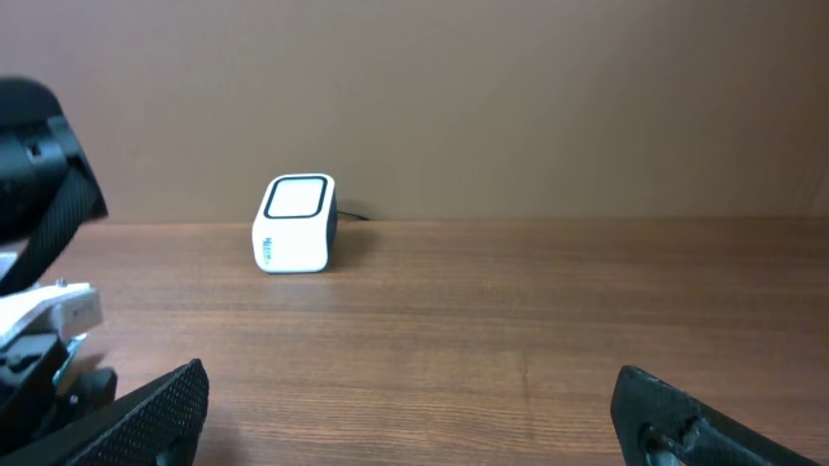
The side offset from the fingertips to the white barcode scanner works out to 13.9 centimeters to the left.
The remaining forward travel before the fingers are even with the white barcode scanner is 38.0 centimeters.
